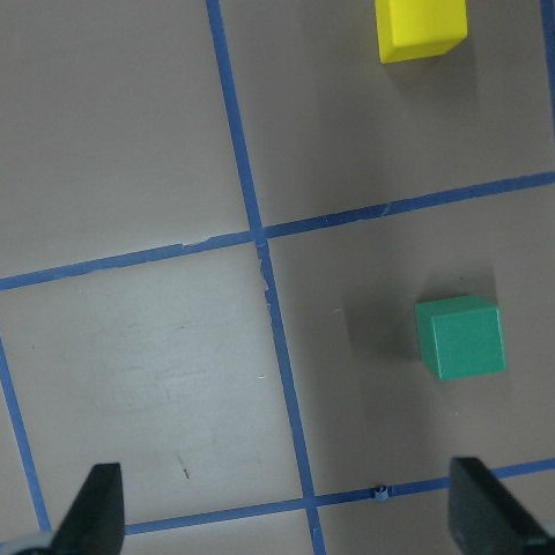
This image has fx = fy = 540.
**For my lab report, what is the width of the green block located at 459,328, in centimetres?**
5.9 cm

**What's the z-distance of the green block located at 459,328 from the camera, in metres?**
0.388 m

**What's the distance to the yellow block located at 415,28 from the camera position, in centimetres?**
35.6 cm

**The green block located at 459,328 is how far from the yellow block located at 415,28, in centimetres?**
21.0 cm

